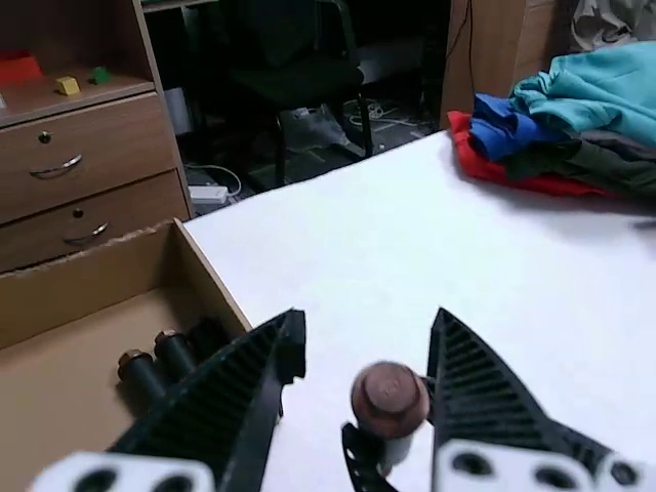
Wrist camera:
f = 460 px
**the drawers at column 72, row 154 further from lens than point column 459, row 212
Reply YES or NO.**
YES

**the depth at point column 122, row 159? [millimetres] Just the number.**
1080

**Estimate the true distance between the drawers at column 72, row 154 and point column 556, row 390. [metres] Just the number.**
1.050

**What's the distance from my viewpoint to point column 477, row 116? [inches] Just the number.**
20.4

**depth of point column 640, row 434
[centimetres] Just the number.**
25.3

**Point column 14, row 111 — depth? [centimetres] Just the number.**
94.0

